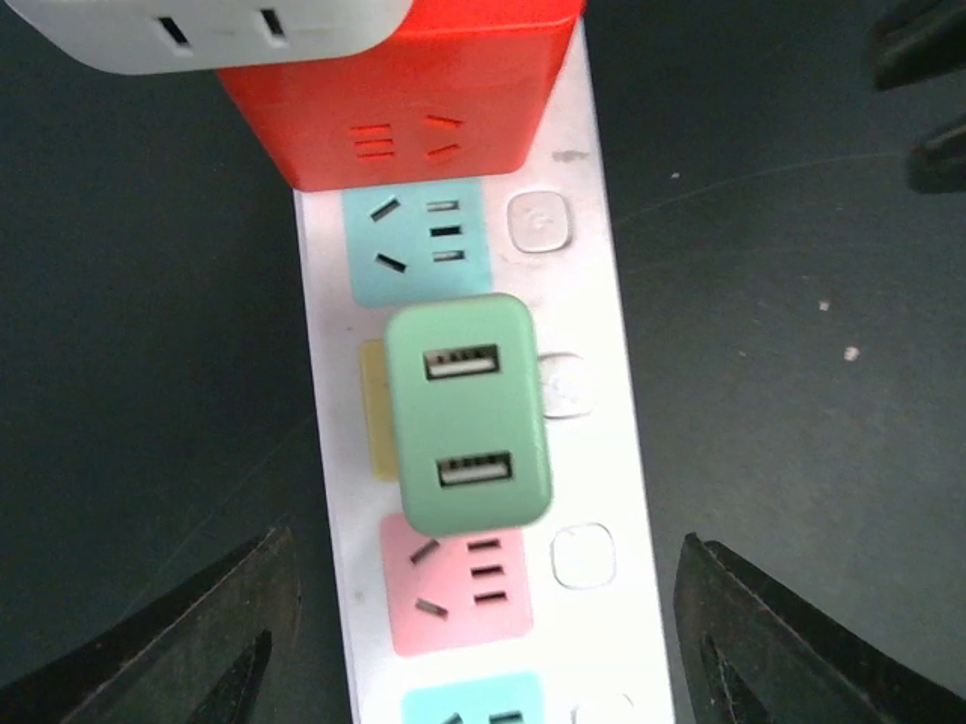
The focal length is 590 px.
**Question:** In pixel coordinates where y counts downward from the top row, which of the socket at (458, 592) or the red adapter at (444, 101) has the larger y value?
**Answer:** the socket

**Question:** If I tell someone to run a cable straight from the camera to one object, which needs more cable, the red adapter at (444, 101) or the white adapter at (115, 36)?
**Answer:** the red adapter

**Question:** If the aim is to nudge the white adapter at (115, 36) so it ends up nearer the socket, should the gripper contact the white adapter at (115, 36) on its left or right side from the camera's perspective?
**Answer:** left

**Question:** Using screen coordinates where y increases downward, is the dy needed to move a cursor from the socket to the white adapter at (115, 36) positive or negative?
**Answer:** negative

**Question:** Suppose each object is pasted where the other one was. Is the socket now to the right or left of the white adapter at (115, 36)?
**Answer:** left

